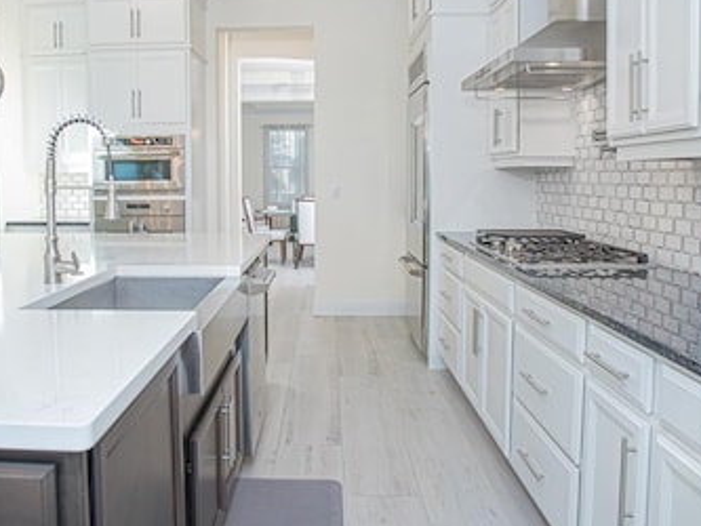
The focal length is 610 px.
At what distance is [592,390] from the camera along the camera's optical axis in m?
1.76

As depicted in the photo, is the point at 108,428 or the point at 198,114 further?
the point at 198,114

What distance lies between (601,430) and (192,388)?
107 cm

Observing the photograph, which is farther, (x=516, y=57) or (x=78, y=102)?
(x=78, y=102)

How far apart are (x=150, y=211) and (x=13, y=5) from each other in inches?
85.8

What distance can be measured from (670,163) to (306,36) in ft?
14.1

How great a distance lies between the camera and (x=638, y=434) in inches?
59.7

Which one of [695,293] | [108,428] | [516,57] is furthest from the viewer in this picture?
[516,57]

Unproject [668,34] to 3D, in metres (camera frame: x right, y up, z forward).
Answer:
(0.90, 0.66, 1.80)

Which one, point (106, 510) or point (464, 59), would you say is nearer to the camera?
point (106, 510)

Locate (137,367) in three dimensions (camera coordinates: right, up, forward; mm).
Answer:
(-370, -178, 1040)

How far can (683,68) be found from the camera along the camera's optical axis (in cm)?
174

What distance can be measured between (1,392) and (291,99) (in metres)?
9.89

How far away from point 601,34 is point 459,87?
1319 mm

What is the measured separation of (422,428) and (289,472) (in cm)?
79

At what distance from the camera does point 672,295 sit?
190 cm

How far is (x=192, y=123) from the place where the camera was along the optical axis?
479 centimetres

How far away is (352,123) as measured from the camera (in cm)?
535

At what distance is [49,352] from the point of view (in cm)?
109

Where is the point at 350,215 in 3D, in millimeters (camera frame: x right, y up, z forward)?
(-20, 435, 5448)

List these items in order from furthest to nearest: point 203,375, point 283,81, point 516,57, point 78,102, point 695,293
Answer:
point 283,81, point 78,102, point 516,57, point 695,293, point 203,375

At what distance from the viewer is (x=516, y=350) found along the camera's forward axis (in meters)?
2.40

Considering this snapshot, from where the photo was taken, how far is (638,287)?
2029 millimetres
